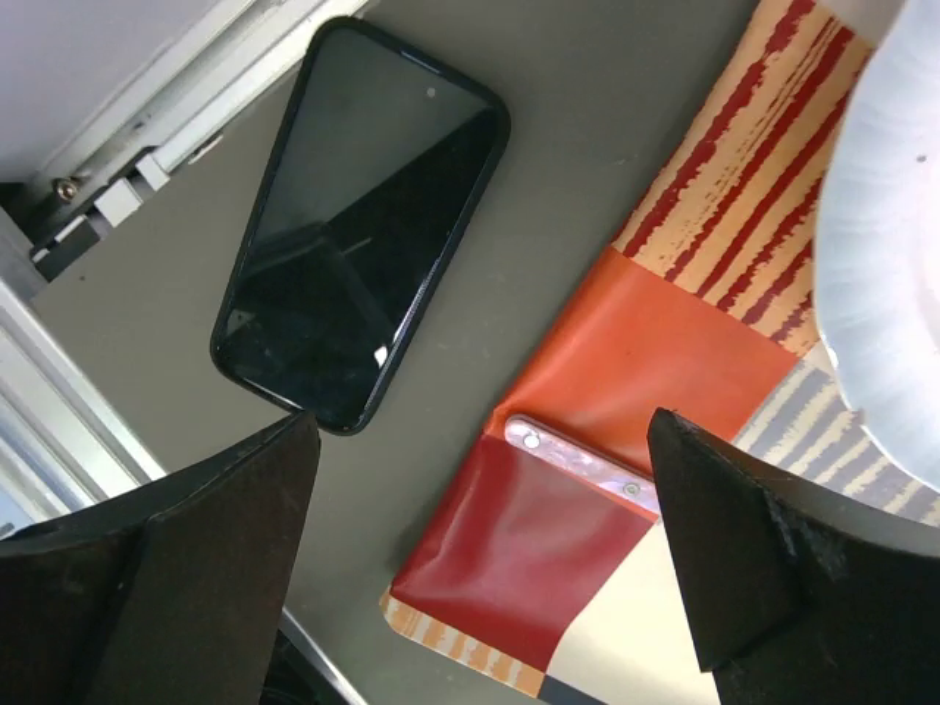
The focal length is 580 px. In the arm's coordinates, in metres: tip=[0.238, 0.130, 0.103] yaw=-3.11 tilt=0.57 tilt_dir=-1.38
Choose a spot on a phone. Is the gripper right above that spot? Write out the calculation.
Phone: at (389, 146)
Where the gripper would land: (505, 336)
Error right in the picture ≈ -0.040 m
Error up in the picture ≈ 0.072 m
Picture right, in the arm's axes = (cos(yaw), sin(yaw)) = (cos(-3.11), sin(-3.11)) = (-1.000, -0.032)
Picture up, in the arm's axes = (-sin(yaw), cos(yaw)) = (0.032, -1.000)
Move = error right × picture right + error up × picture up = -0.040 × (-1.000, -0.032) + 0.072 × (0.032, -1.000) = (0.042, -0.071) m
Goal = tip + move = (0.238, 0.130) + (0.042, -0.071) = (0.280, 0.059) m
Length of the move = √(0.042² + (-0.071)²) = 0.082 m
Lined up (within 0.02 m)? 0.082 ≥ 0.02, so no
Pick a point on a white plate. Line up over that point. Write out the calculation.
White plate: at (879, 201)
Where the gripper would land: (505, 336)
Error right in the picture ≈ 0.108 m
Error up in the picture ≈ 0.054 m
Picture right, in the arm's axes = (cos(yaw), sin(yaw)) = (cos(-3.11), sin(-3.11)) = (-1.000, -0.032)
Picture up, in the arm's axes = (-sin(yaw), cos(yaw)) = (0.032, -1.000)
Move = error right × picture right + error up × picture up = 0.108 × (-1.000, -0.032) + 0.054 × (0.032, -1.000) = (-0.106, -0.057) m
Goal = tip + move = (0.238, 0.130) + (-0.106, -0.057) = (0.132, 0.073) m
Length of the move = √((-0.106)² + (-0.057)²) = 0.120 m
Lined up to begin with (within 0.02 m)? 0.120 ≥ 0.02, so no
